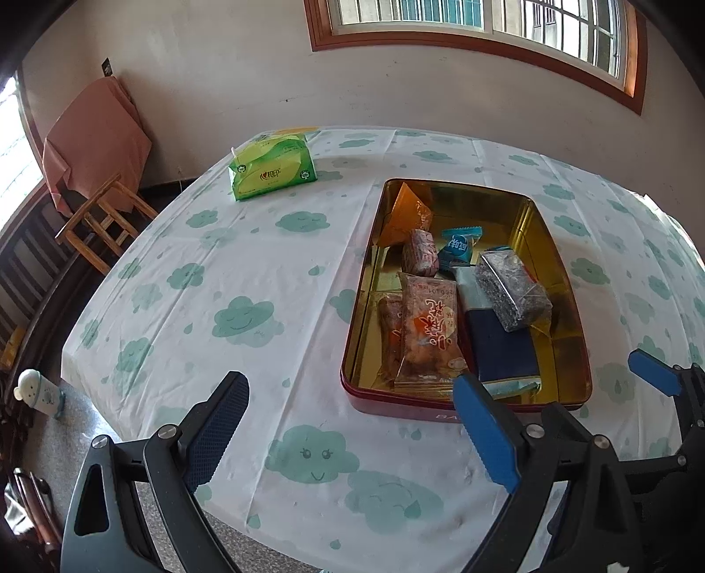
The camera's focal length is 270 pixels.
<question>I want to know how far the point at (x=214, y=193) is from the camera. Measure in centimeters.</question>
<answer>approx. 42.1 cm</answer>
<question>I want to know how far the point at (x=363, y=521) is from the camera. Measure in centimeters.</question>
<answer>approx. 13.7 cm</answer>
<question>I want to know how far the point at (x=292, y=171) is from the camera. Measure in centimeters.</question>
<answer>approx. 36.5 cm</answer>
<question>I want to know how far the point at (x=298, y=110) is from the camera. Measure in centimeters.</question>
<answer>approx. 110.0 cm</answer>
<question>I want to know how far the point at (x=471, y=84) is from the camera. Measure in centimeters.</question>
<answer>approx. 77.1 cm</answer>
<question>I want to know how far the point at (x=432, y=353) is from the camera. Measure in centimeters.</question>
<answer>approx. 16.7 cm</answer>
